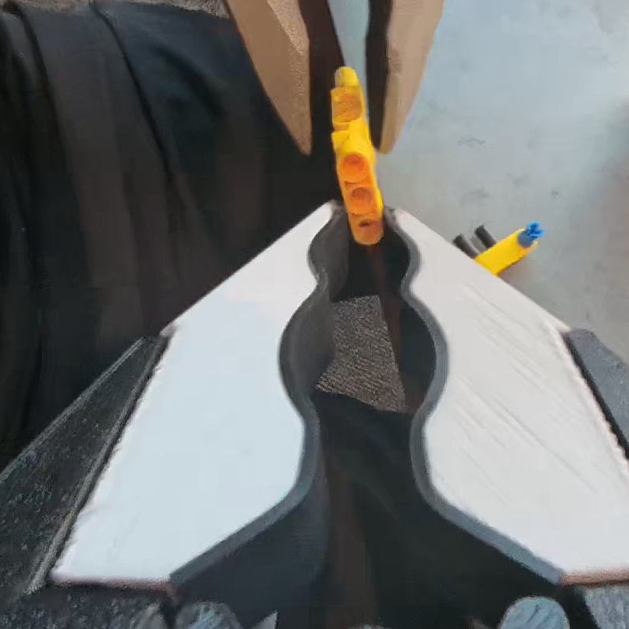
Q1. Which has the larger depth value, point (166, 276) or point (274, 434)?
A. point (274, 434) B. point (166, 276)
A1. B.

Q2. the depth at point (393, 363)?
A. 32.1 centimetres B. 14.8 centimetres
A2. A.

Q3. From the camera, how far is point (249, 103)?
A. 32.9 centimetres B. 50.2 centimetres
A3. A.

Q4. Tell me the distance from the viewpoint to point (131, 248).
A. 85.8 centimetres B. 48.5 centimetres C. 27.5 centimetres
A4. C.

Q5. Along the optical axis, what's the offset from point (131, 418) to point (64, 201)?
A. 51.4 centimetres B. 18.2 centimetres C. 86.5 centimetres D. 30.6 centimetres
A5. B.

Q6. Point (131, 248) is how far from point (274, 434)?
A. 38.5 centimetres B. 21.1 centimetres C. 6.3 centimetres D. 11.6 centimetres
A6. B.

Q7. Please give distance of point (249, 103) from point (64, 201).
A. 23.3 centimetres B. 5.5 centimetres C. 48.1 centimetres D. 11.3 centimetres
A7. D.

